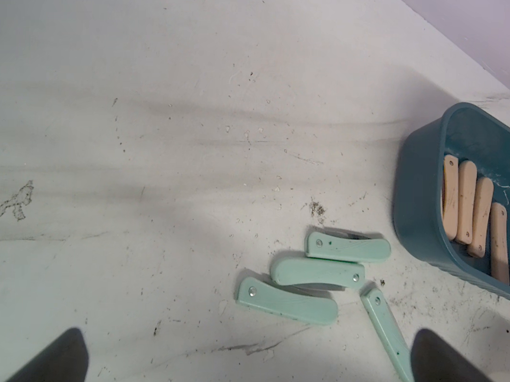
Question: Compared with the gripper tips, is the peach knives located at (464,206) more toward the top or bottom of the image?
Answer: The peach knives located at (464,206) is nearer the top of the image than the gripper tips.

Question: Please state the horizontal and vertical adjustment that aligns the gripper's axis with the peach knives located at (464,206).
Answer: The sideways and vertical offset from the gripper's axis to the peach knives located at (464,206) is 24.9 cm to the right and 12.4 cm down.

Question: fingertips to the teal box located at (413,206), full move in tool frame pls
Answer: The TCP reaches the teal box located at (413,206) after a tool-frame translation of 15.7 cm to the right, 8.9 cm down and 20.3 cm forward.

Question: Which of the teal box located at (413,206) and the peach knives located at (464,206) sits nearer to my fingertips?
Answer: For the teal box located at (413,206) versus the peach knives located at (464,206), the item nearer the tool tip is the teal box.

